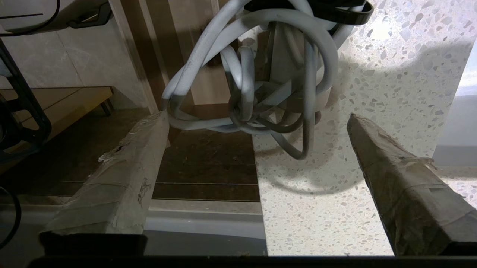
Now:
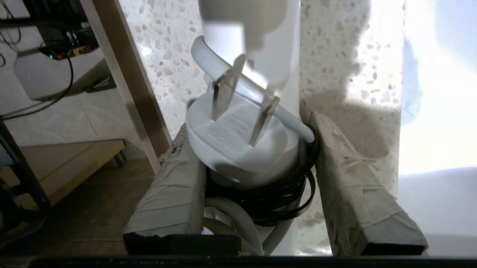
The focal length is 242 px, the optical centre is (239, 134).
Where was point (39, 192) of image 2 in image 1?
[39, 111]
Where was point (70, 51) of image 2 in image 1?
out of view
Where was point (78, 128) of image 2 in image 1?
[60, 72]
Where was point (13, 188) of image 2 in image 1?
[10, 102]
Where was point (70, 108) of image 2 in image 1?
[50, 48]
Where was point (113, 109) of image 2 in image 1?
[100, 52]
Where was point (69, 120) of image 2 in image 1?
[49, 61]
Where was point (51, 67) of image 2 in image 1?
out of view
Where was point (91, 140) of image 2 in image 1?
[74, 85]
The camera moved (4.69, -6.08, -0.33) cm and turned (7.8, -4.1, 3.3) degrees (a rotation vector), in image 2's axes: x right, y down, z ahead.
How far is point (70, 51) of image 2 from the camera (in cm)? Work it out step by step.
Match in image 1: out of view, so can't triangulate
Estimated depth ≈ 80.3 cm
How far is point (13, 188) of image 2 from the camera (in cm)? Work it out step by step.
Match in image 1: (10, 102)
Lens distortion: small
Corrected for the turn = (10, 102) rotated by (-7.8, 4.1, -3.3) degrees = (41, 148)
Shift in y = 148 - 188 = -40 px
Pixels from centre = 148 - 134 = 14 px
Depth = (focal length · move down - pixels from centre · move ahead) / shift = (242 · (-6.08) - 14 · (-0.33)) / (-40) = (-1471.36 - (-4.62)) / (-40) = -1466.74 / (-40) = 36.7 cm
